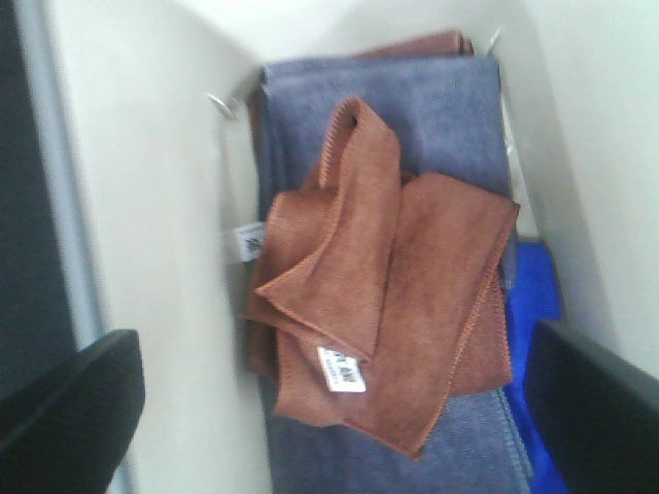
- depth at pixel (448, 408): 327 mm
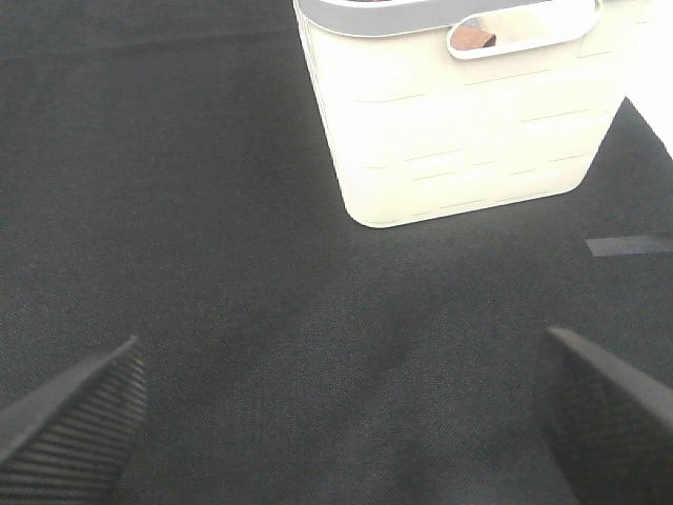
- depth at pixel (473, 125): 367 mm
